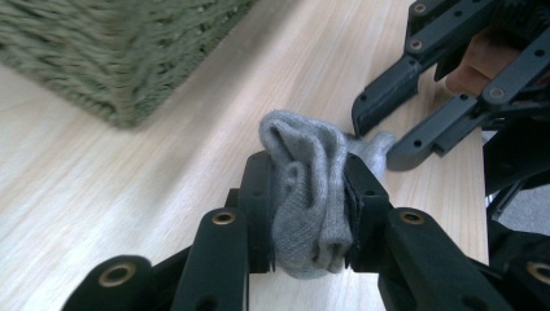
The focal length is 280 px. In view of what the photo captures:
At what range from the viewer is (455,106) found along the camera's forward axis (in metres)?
0.115

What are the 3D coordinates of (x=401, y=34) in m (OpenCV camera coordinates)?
(0.112, -0.108, 0.248)

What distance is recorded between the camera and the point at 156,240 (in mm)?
107

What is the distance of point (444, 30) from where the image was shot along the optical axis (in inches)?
5.25

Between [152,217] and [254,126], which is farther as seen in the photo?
[254,126]

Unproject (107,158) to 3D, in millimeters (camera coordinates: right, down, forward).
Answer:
(-68, 1, 113)

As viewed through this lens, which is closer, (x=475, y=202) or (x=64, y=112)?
(x=64, y=112)

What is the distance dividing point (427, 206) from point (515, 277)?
0.392ft

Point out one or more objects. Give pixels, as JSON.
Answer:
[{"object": "grey sock", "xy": [305, 195]}]

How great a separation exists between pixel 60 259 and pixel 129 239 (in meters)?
0.021

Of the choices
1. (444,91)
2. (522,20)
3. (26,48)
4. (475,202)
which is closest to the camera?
(26,48)

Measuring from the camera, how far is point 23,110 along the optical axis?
11.0cm

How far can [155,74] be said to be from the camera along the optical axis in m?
0.112

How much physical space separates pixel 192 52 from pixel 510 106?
13.8cm

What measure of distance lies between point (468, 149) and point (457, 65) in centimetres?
7.1

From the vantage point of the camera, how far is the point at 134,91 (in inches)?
4.11

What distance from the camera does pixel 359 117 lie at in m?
0.131

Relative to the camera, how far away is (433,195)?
0.565ft
